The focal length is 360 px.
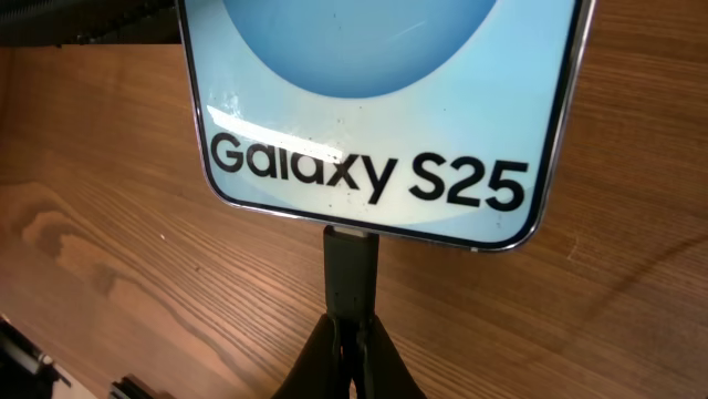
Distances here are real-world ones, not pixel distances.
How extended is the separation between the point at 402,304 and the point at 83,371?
48.3 cm

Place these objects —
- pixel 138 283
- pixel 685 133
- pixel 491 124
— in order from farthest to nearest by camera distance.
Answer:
1. pixel 138 283
2. pixel 685 133
3. pixel 491 124

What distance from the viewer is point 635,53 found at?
0.263 m

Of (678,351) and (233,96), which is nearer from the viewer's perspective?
(233,96)

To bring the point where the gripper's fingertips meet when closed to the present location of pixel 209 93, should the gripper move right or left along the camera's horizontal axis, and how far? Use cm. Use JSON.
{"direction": "left", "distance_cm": 2.8}

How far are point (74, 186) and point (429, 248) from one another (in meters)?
0.508

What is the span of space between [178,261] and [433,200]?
17.19 inches

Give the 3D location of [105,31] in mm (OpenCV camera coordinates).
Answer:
(-61, -41, 88)

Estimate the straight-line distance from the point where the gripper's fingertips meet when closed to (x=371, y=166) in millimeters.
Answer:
49

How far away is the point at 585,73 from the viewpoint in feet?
0.902

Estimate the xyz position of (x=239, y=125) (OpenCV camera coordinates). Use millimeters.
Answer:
(-22, -15, 72)

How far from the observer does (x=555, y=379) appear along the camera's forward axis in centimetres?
28.2

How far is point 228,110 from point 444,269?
27.8cm

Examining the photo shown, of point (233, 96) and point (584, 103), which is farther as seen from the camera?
point (584, 103)

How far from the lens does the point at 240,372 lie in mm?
399

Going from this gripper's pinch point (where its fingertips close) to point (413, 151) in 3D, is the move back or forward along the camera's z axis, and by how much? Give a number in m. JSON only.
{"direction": "back", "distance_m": 0.030}

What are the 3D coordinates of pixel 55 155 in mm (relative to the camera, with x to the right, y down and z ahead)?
(-437, -64, 527)

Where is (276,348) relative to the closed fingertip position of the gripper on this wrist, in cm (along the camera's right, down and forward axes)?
(-7.9, 12.5, 28.7)

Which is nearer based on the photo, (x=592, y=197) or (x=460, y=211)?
(x=460, y=211)

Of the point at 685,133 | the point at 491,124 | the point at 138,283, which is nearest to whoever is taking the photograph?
the point at 491,124

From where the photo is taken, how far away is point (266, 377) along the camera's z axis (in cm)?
38.6

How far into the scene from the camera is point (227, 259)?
405mm

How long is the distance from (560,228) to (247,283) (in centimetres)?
31.0

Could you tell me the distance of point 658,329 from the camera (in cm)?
25.7

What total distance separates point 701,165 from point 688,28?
3.83 inches

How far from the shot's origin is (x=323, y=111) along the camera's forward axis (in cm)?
6.6

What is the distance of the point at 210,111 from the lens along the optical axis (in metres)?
0.073
